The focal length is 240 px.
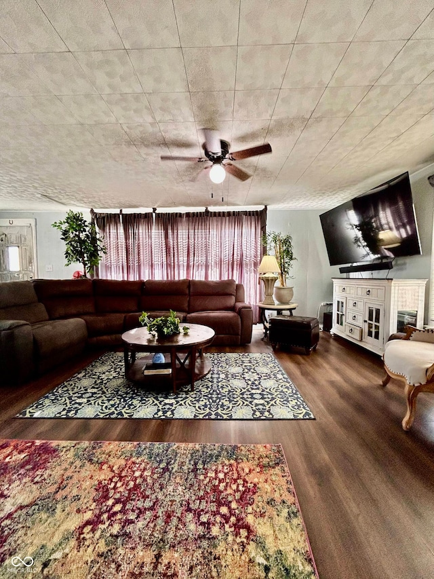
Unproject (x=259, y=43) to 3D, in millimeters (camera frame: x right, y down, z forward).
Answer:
(243, -1409, 1371)

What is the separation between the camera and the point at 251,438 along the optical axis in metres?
1.59

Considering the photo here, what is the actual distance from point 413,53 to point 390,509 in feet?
8.15

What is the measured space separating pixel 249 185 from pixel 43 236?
15.2 feet

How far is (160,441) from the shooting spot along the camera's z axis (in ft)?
5.09

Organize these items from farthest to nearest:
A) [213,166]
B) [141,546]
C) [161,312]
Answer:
1. [161,312]
2. [213,166]
3. [141,546]

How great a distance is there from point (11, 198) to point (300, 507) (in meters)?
5.74

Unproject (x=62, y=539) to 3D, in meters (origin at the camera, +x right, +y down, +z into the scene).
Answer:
(-0.63, 1.02, 0.97)

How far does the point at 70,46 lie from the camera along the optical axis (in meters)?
1.39

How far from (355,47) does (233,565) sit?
2.59m

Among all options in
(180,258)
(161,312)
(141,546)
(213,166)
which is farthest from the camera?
(180,258)

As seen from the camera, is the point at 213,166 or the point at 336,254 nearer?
the point at 213,166

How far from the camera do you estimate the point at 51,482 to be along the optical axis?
124cm

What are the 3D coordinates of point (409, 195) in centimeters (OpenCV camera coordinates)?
(215, -105, 266)

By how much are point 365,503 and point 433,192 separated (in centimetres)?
333

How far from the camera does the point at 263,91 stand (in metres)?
1.75

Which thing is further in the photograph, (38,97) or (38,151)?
(38,151)

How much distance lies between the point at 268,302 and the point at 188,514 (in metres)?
3.21

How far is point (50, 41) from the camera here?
1.35 metres

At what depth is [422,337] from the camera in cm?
209

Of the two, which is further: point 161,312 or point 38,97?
point 161,312

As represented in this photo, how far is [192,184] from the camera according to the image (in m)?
3.60

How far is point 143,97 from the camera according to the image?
1.80m
